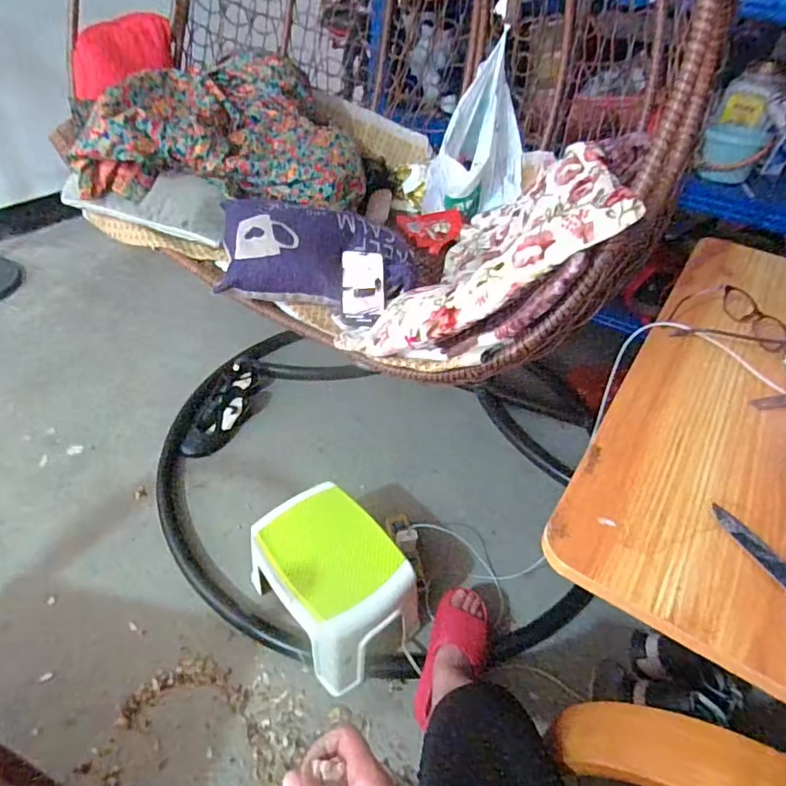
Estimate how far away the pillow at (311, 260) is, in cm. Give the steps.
Edges: (223, 244), (415, 265)
Real size ≈ 35.6 cm
Size in pixels = √((415 − 223)² + (265 − 244)²) = 193 px
Focal length ≈ 520 px
Distance from the camera = focal length × real size / size in pixels = 520 × 35.6 / 193 = 95.9 cm
